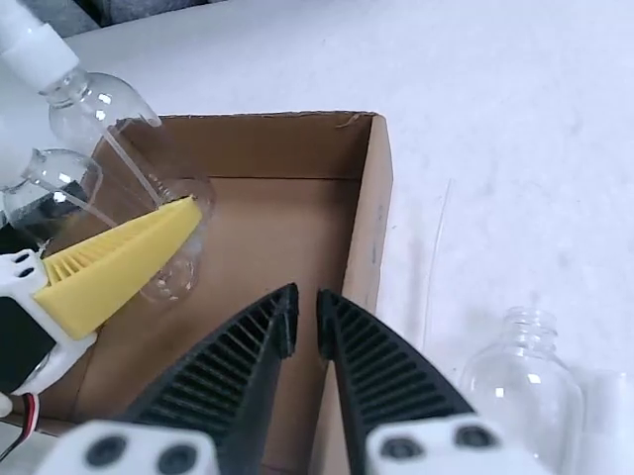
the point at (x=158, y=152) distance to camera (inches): 10
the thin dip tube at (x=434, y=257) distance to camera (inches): 11
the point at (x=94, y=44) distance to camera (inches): 19
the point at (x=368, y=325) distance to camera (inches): 5
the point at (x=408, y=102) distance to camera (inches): 14
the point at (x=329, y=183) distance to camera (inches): 12
